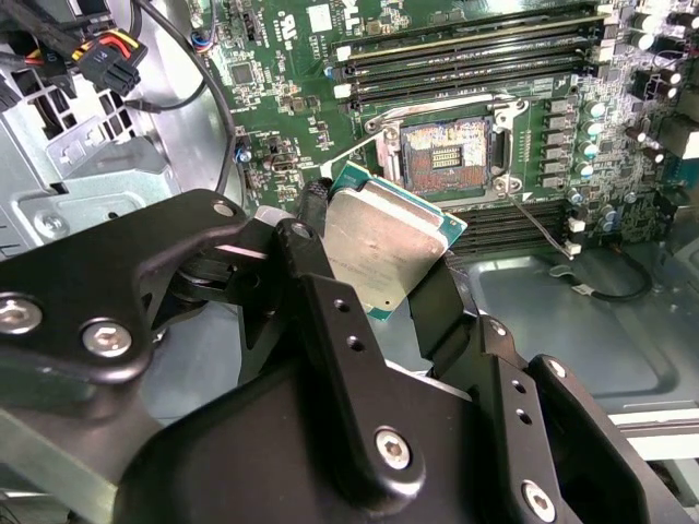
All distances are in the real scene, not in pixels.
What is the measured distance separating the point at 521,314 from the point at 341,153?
165 mm

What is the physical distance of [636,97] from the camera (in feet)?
0.877

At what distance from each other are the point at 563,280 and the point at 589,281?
1.7cm

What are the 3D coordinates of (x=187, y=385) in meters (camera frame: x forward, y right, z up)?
(0.285, -0.106, -0.084)

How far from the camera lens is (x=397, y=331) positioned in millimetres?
298

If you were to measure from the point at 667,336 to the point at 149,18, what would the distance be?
367 millimetres

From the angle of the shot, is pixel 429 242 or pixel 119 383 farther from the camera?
pixel 429 242

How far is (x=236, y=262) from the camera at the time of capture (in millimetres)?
111

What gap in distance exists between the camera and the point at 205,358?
0.303 m

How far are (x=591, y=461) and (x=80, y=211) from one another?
250 mm

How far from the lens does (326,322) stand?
0.084 m

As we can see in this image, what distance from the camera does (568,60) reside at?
25.3cm

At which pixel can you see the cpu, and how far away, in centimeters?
[383,246], 14.9 centimeters

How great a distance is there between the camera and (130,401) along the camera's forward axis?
0.064 meters

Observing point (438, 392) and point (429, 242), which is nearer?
point (438, 392)

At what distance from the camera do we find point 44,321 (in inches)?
2.42

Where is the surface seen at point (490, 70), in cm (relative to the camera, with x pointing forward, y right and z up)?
(25.8, 8.6, 11.3)

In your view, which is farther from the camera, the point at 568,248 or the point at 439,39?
the point at 568,248
